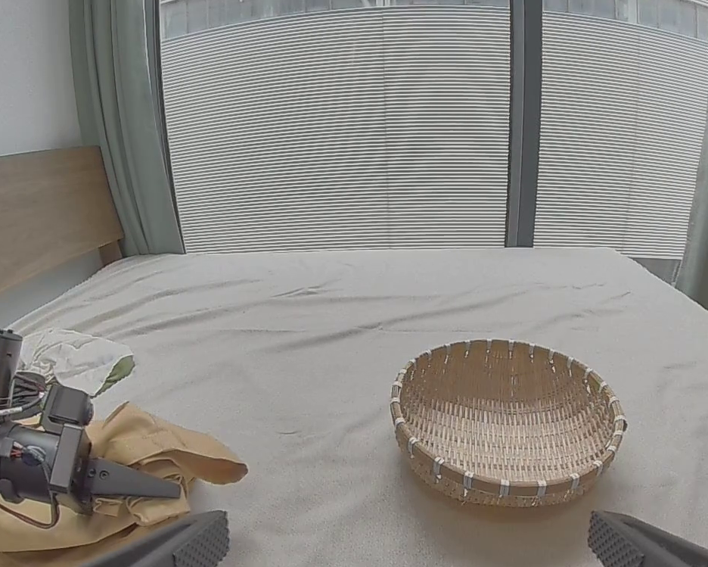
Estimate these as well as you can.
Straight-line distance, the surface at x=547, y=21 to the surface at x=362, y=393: 135.5 centimetres.
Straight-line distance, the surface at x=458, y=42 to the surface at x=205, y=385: 138.3 centimetres.
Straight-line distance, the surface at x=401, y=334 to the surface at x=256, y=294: 45.2 centimetres.
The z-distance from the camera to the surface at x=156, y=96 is 143.3 centimetres.
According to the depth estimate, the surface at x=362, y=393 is 57.7 centimetres from the camera.
